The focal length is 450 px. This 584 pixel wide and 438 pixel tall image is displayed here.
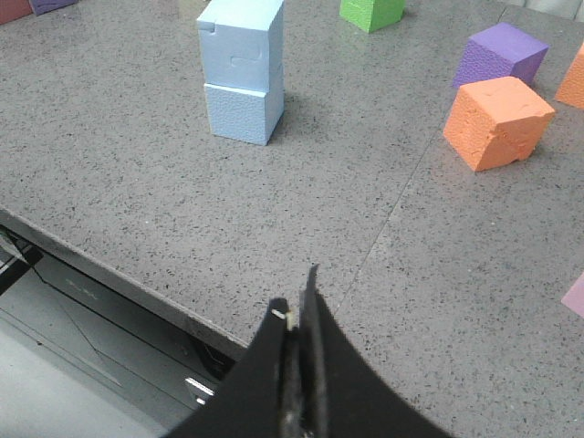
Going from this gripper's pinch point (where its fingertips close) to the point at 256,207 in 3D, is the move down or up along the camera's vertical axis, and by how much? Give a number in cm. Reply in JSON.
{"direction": "up", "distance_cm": 3.3}

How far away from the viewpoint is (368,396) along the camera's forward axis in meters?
0.071

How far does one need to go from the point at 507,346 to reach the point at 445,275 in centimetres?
6.6

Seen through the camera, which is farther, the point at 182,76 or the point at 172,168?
the point at 182,76

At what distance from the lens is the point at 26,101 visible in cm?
48.8

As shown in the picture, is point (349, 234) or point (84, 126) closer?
point (349, 234)

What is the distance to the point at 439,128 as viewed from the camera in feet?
1.560

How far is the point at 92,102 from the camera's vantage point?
49.0cm

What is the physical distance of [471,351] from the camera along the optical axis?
31.8cm

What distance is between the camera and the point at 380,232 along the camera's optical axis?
15.13 inches

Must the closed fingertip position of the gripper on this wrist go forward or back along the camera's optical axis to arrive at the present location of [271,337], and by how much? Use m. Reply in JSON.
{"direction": "back", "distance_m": 0.025}

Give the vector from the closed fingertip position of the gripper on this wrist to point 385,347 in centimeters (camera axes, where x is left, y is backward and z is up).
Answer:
(-6.5, -20.2, -6.6)

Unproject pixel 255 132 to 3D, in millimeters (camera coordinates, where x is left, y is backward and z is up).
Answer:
(33, -442, 74)

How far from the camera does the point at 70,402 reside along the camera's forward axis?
104.8 cm

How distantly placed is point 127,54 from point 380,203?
0.366 m

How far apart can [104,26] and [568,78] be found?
1.851 ft

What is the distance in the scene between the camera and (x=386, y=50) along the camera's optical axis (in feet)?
1.879

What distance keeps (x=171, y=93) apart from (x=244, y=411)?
1.578 ft

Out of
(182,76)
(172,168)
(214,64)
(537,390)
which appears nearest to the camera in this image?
(537,390)

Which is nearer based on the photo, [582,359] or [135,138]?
[582,359]

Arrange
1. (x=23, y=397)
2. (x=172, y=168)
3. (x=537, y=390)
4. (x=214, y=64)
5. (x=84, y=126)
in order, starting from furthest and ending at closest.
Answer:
(x=23, y=397) → (x=84, y=126) → (x=172, y=168) → (x=214, y=64) → (x=537, y=390)

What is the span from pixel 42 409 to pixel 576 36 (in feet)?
4.114

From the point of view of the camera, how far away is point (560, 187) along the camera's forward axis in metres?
0.423

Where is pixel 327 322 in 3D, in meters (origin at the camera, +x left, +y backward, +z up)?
(-0.008, -0.097, -0.025)

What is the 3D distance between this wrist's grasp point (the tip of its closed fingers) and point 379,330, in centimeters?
22.6

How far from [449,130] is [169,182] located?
28.1cm

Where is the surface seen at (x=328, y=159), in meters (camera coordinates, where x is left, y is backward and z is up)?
(-0.038, -0.442, 0.048)
